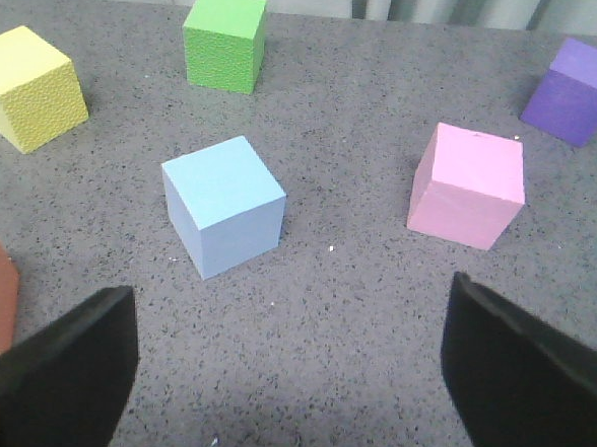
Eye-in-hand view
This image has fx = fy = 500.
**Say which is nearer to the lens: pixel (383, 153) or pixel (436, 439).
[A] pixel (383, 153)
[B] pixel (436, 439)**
B

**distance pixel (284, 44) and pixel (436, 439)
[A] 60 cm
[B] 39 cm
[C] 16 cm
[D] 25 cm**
B

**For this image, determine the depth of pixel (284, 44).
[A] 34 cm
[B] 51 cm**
B

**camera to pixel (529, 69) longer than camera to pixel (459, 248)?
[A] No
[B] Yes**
B

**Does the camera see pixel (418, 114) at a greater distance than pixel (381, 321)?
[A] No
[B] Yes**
B

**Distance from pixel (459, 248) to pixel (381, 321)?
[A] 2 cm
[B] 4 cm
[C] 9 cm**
C

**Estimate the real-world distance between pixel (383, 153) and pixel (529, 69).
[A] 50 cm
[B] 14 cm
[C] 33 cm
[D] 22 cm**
D

